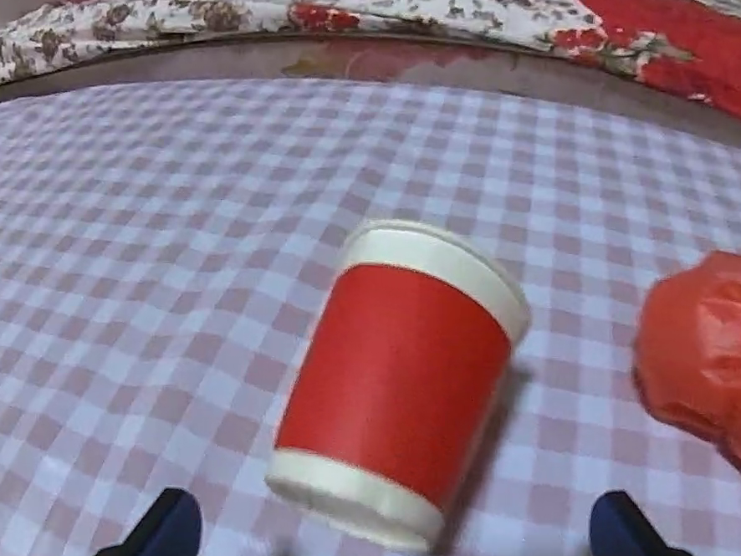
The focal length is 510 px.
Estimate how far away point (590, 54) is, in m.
0.349
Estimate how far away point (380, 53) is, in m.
0.397
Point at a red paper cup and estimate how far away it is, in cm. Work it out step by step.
Position in the image: (421, 325)
Endpoints: (311, 345), (485, 419)
Size in the image = sqrt((485 - 311)^2 + (419 - 345)^2) = 189 px
Physical size ≈ 5.4 cm
Depth = focal length * physical size / size in the image = 510 * 5.4 / 189 = 14.6 cm
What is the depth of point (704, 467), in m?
0.169
